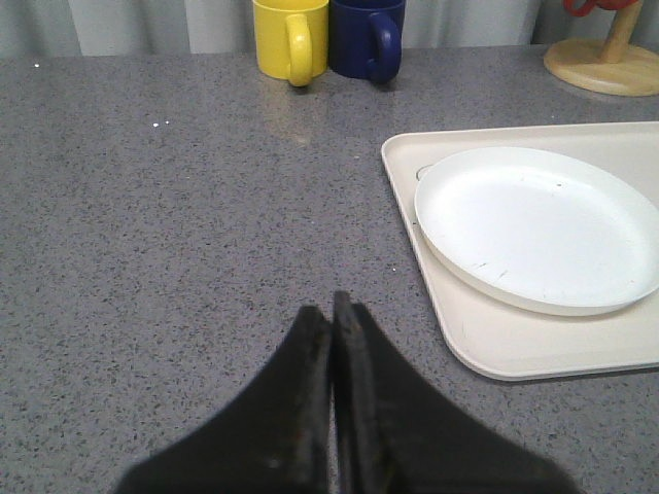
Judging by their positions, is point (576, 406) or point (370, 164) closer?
point (576, 406)

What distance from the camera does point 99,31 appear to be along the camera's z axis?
0.636 m

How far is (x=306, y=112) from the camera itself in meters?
0.540

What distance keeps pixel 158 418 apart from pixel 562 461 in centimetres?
21.3

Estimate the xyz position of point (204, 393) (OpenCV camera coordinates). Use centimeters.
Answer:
(-7.1, 9.6, 28.6)

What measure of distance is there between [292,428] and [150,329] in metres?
0.276

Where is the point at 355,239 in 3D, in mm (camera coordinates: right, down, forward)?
(19, 12, 386)

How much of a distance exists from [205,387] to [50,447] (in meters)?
0.081

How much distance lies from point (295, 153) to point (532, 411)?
298 millimetres

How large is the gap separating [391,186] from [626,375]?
0.723 feet

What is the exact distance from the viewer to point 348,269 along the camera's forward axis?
362 mm

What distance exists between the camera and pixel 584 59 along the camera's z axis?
2.074 feet

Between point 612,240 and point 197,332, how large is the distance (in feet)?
1.014

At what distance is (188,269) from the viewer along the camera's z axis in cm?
36.0

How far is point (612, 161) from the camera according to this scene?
18.57 inches

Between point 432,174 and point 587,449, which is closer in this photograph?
point 587,449

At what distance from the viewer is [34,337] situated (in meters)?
0.314

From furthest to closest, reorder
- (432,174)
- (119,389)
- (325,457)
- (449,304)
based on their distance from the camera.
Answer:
1. (432,174)
2. (449,304)
3. (119,389)
4. (325,457)

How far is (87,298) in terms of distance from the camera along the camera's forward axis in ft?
1.108

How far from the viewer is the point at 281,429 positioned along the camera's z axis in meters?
0.068

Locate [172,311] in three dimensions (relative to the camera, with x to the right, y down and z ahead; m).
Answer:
(-0.103, 0.057, 0.330)

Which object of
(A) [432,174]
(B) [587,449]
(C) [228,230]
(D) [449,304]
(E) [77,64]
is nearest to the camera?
(B) [587,449]

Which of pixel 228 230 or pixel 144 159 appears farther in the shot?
pixel 144 159
